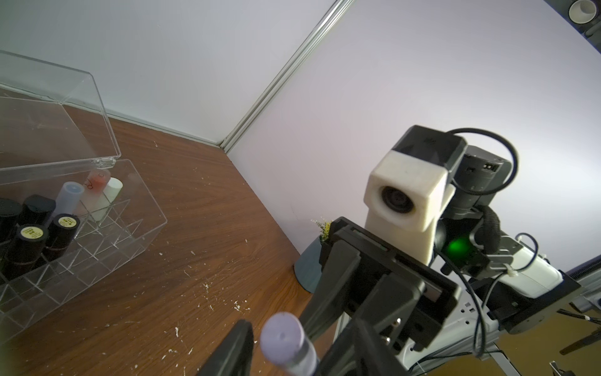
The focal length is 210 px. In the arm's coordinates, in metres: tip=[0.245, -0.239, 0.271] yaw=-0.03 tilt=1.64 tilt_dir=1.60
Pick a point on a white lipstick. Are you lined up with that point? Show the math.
White lipstick: at (111, 192)
Going straight down, the gripper lands: below the picture
Error right in the picture ~ -0.176 m
Error up in the picture ~ 0.191 m
Picture right, in the arm's axes = (cos(yaw), sin(yaw)) = (cos(-0.03), sin(-0.03)) = (1.000, -0.030)
Picture up, in the arm's axes = (-sin(yaw), cos(yaw)) = (0.030, 1.000)
Move = error right * picture right + error up * picture up = -0.176 * (1.000, -0.030) + 0.191 * (0.030, 1.000) = (-0.170, 0.196) m
Goal = tip + move = (0.245, -0.239) + (-0.170, 0.196) = (0.075, -0.043) m
Distance to move = sqrt((-0.170)**2 + 0.196**2) = 0.259 m
Lined up (within 0.02 m)? 0.259 >= 0.02, so no
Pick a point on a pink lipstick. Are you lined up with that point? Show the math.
Pink lipstick: at (97, 180)
Going straight down, the gripper lands: below the picture
Error right in the picture ~ -0.186 m
Error up in the picture ~ 0.172 m
Picture right, in the arm's axes = (cos(yaw), sin(yaw)) = (cos(-0.03), sin(-0.03)) = (1.000, -0.030)
Picture up, in the arm's axes = (-sin(yaw), cos(yaw)) = (0.030, 1.000)
Move = error right * picture right + error up * picture up = -0.186 * (1.000, -0.030) + 0.172 * (0.030, 1.000) = (-0.181, 0.178) m
Goal = tip + move = (0.245, -0.239) + (-0.181, 0.178) = (0.064, -0.061) m
Distance to move = sqrt((-0.181)**2 + 0.178**2) = 0.254 m
Lined up (within 0.02 m)? 0.254 >= 0.02, so no
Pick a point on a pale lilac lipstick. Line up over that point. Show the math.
Pale lilac lipstick: at (69, 195)
Going straight down, the gripper lands: below the picture
Error right in the picture ~ -0.187 m
Error up in the picture ~ 0.144 m
Picture right, in the arm's axes = (cos(yaw), sin(yaw)) = (cos(-0.03), sin(-0.03)) = (1.000, -0.030)
Picture up, in the arm's axes = (-sin(yaw), cos(yaw)) = (0.030, 1.000)
Move = error right * picture right + error up * picture up = -0.187 * (1.000, -0.030) + 0.144 * (0.030, 1.000) = (-0.183, 0.150) m
Goal = tip + move = (0.245, -0.239) + (-0.183, 0.150) = (0.062, -0.089) m
Distance to move = sqrt((-0.183)**2 + 0.150**2) = 0.237 m
Lined up already (within 0.02 m)? 0.237 >= 0.02, so no
